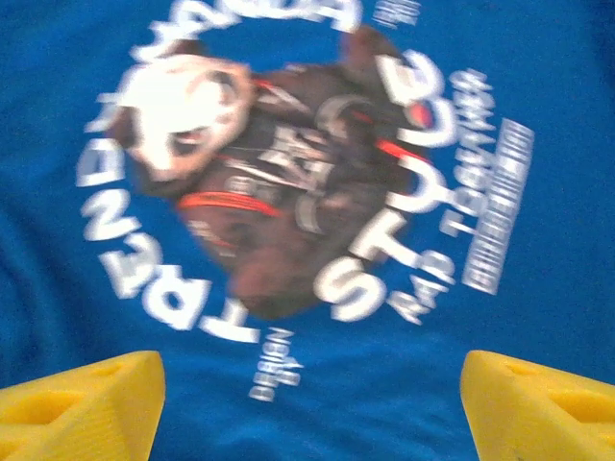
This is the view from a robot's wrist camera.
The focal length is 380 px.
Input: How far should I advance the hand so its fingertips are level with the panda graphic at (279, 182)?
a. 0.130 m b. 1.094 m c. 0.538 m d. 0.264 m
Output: a
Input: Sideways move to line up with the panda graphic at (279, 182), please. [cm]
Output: left 1.8 cm
